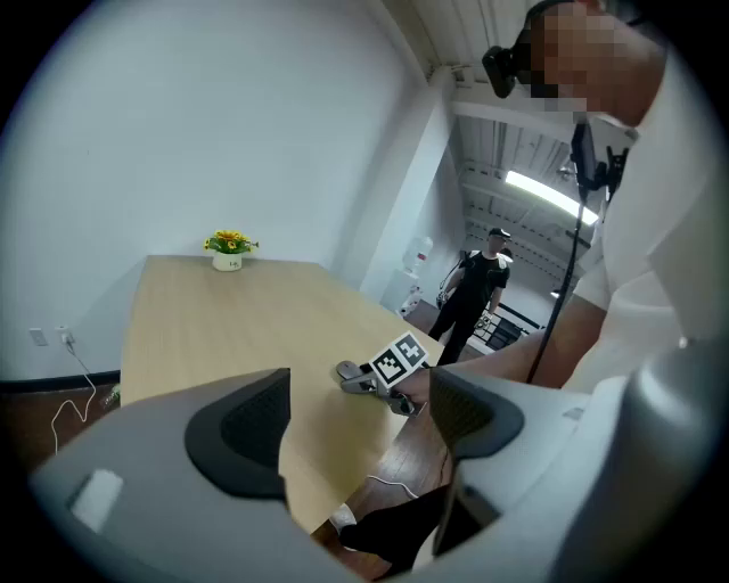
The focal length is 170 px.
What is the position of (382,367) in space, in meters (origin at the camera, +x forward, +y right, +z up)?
(0.303, 0.032, -0.145)

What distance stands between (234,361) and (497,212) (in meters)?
4.843

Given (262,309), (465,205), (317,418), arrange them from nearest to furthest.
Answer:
1. (317,418)
2. (262,309)
3. (465,205)

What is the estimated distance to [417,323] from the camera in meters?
3.003

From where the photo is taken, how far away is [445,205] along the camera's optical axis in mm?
2743

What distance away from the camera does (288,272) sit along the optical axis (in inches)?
34.28

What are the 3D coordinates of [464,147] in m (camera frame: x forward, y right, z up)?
(2.048, 1.581, 2.280)

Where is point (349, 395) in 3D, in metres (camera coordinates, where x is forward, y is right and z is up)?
(0.366, -0.038, -0.250)

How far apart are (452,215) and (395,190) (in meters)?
2.693

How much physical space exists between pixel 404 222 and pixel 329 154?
2.770 ft

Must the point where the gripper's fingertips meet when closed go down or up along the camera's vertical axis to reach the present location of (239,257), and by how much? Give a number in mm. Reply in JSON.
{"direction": "up", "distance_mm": 195}

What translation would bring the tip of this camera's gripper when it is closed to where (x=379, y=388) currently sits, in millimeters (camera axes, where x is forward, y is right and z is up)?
(220, 23, -155)

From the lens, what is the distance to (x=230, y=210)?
0.634m

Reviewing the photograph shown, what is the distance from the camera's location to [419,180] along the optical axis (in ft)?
4.288

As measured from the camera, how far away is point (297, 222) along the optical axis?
95.5 centimetres

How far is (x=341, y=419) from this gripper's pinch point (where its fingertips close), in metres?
0.294

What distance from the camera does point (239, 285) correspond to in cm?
57.8

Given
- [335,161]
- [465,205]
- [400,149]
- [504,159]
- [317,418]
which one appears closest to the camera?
[317,418]

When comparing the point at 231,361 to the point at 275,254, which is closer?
the point at 231,361

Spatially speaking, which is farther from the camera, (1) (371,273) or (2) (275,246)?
(1) (371,273)

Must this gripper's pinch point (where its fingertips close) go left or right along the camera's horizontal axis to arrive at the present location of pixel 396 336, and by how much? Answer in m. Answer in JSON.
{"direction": "right", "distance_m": 0.126}

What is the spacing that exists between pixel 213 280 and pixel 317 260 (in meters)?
0.761

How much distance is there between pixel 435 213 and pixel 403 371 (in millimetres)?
2872

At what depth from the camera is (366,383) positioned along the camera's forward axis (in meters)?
0.337

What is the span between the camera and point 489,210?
10.871ft

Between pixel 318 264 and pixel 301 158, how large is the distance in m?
0.693

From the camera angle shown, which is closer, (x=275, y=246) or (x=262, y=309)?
(x=262, y=309)
